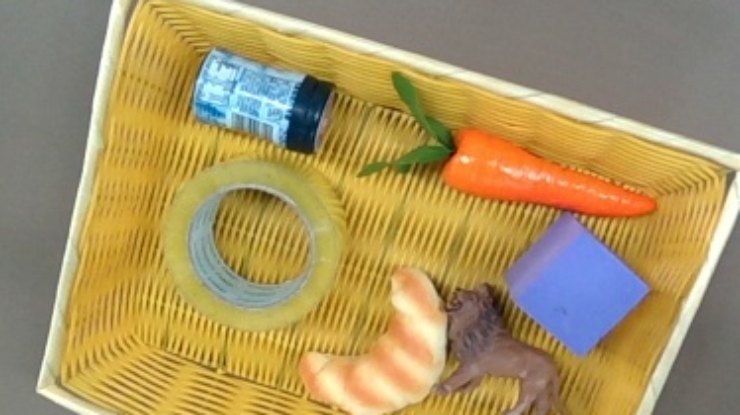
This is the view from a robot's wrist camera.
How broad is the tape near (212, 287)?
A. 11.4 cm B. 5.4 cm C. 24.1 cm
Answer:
A. 11.4 cm
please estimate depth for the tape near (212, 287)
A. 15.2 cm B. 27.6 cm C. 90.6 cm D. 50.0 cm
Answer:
D. 50.0 cm
